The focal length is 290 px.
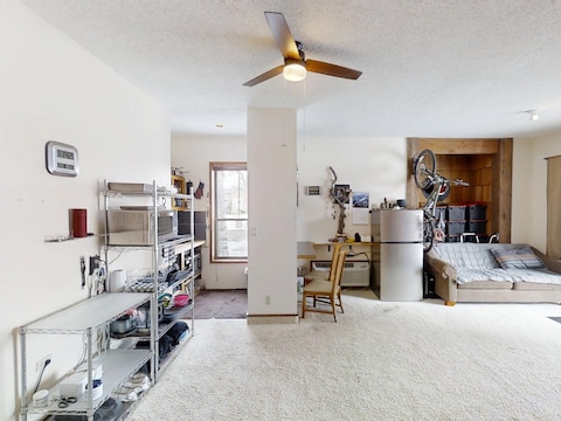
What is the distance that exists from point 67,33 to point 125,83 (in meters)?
0.76

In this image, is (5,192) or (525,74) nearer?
(5,192)

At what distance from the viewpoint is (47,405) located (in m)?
1.84

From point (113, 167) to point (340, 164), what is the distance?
11.9ft

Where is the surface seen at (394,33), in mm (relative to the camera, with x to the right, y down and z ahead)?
(805, -1243, 1985)

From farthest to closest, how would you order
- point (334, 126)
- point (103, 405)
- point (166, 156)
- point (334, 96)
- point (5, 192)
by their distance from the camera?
point (334, 126) → point (166, 156) → point (334, 96) → point (103, 405) → point (5, 192)

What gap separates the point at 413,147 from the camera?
5.13m

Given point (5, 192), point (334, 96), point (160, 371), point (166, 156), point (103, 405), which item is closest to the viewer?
point (5, 192)

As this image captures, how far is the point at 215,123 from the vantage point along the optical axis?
4318 millimetres

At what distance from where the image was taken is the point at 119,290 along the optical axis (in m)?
2.70

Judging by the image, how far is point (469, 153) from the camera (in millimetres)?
5234

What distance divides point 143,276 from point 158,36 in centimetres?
223

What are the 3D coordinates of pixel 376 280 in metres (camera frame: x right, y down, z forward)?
(1.63, 1.16, 4.76)

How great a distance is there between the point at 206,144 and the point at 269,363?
379 cm

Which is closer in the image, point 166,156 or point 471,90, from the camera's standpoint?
point 471,90

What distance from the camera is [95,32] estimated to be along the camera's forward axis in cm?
213

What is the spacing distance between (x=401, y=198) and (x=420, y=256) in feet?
4.13

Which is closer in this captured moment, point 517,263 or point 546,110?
point 546,110

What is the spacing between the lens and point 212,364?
2.80 m

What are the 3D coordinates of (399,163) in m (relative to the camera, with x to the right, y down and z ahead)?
(2.20, -0.87, 5.21)

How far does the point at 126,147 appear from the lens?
296cm

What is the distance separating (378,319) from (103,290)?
3.06m

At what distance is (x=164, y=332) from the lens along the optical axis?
2.80 m
